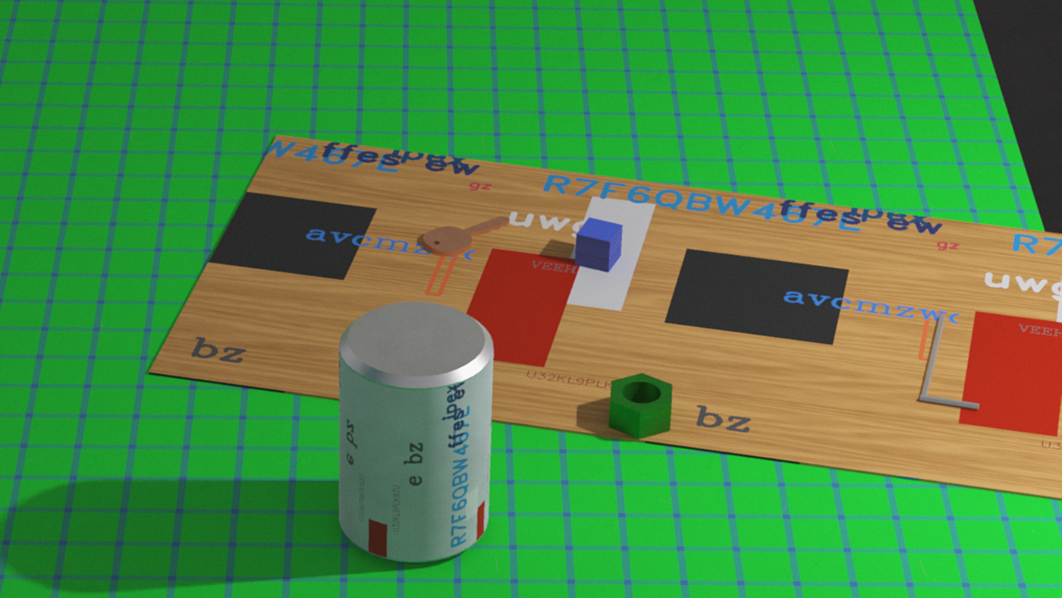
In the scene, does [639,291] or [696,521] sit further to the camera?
[639,291]

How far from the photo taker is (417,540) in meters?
1.58

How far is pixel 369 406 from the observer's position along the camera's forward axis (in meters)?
1.55

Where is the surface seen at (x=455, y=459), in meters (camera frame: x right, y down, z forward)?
(-0.036, 0.077, 1.562)

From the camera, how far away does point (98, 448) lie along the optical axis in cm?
166.7

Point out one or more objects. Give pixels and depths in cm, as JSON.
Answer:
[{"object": "hex key", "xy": [930, 372], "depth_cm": 174.2}]

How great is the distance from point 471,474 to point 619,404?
135 millimetres

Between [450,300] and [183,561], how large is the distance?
27.2cm

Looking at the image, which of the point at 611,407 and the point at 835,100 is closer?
the point at 611,407

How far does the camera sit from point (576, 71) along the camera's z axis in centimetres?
202.7

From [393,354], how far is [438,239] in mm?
300

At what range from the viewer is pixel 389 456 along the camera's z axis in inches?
61.25

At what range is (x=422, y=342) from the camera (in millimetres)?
1559

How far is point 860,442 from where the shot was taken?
1.69 m

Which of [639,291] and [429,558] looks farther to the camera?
[639,291]

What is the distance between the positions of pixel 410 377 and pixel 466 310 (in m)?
0.26

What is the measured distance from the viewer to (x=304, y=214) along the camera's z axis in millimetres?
1867

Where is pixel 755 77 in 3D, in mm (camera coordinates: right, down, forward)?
(140, -138, 2029)
